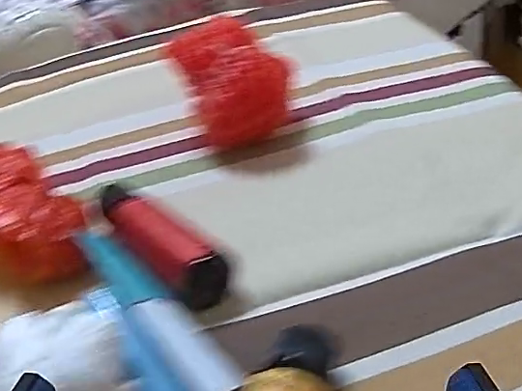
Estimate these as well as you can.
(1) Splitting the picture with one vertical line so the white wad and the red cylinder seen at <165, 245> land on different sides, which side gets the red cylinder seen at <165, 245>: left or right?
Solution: right
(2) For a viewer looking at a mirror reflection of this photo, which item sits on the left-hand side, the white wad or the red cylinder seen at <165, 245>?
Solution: the red cylinder
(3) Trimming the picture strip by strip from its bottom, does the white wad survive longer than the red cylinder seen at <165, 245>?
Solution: no
